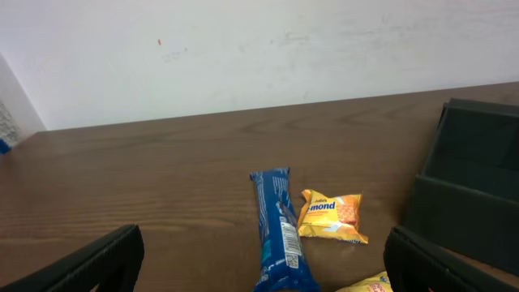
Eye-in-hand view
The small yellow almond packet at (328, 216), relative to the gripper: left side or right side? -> right
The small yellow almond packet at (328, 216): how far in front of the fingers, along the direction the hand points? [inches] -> 5.8in
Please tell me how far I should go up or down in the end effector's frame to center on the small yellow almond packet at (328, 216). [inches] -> 4.6in down
